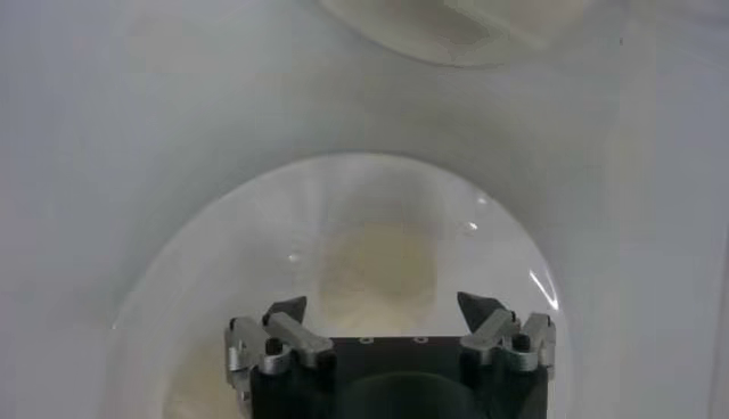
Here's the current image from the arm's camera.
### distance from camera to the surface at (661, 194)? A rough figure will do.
Roughly 330 millimeters

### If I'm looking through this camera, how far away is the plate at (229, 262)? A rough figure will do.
Roughly 231 millimeters

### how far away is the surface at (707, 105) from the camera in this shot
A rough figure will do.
Roughly 341 millimeters

